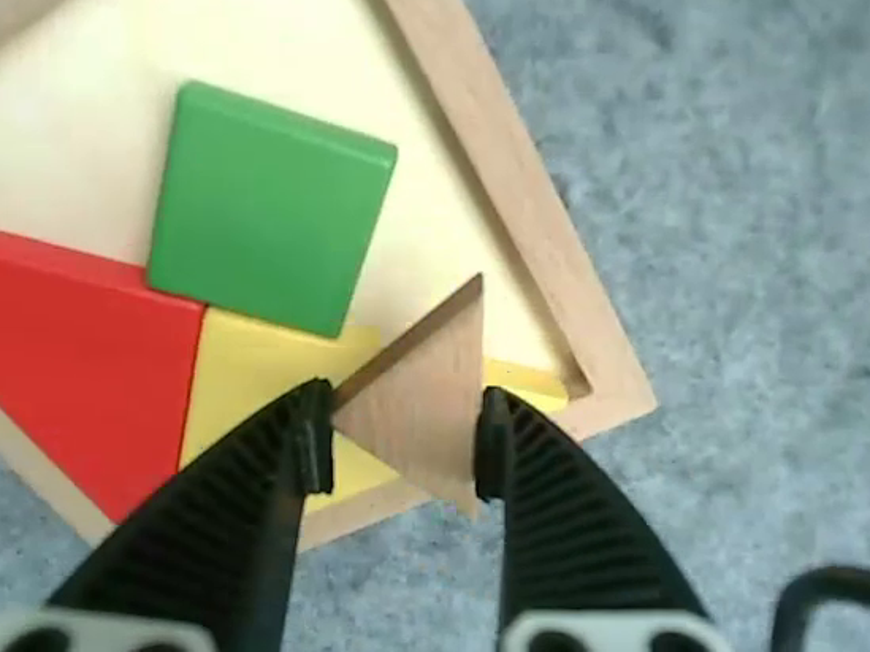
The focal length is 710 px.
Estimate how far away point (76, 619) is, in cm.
7.0
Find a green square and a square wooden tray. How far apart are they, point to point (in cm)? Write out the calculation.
Green square: pixel (271, 208), depth ≈ 11.7 cm
Square wooden tray: pixel (507, 161), depth ≈ 11.3 cm
Difference across the image ≈ 3.9 cm
Depth difference = 11.7 − 11.3 = 0.4 cm
Straight-line distance = √(difference across the image² + depth difference²) = √(3.9² + 0.4²) = 3.9 cm
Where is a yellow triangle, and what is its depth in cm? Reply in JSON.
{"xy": [246, 391], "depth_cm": 13.3}
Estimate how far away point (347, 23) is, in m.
0.11
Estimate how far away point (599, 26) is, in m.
0.11
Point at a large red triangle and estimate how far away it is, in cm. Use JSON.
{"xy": [49, 337], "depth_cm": 12.9}
